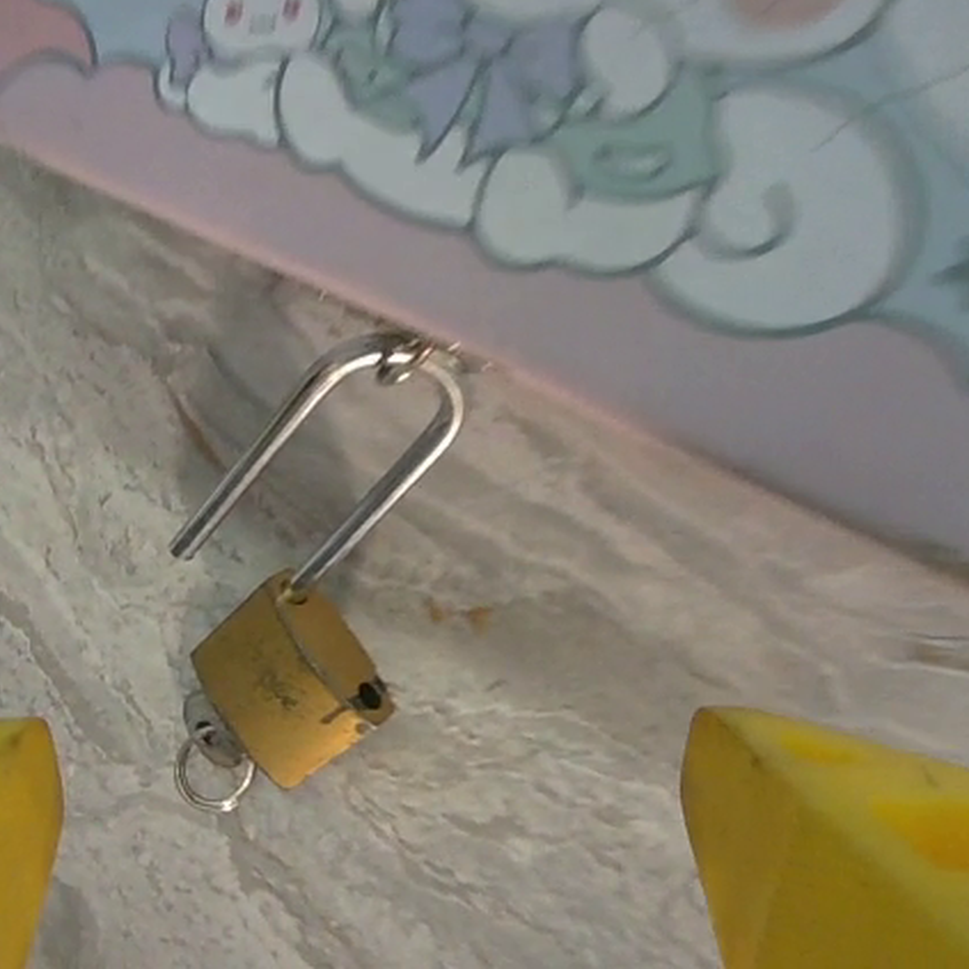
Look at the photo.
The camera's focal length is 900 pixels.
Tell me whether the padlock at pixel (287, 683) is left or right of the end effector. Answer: Left.
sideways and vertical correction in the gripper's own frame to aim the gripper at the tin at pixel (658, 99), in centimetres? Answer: 2.5 cm right and 6.4 cm up.
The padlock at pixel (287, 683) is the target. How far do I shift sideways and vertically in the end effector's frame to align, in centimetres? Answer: 1.3 cm left and 3.0 cm down.
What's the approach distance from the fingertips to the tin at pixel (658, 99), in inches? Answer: About 0.5 in.
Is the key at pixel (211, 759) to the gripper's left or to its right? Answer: Left.
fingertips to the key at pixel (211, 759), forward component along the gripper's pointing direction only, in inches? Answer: About 2.2 in.
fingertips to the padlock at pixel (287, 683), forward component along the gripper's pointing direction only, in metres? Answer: About 0.046 m.
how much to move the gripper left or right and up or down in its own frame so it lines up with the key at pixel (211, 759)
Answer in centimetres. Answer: 2.9 cm left and 5.8 cm down.
